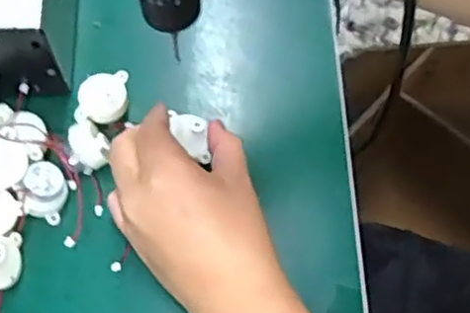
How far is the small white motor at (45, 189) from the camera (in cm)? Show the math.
Endpoints: (48, 160), (48, 224)
Real size ≈ 4.2 cm
Apparent size = 224 − 160 = 64 px
Focal length ≈ 640 px
Distance from the camera = focal length × real size ÷ apparent size = 640 × 4.2 ÷ 64 = 42.0 cm
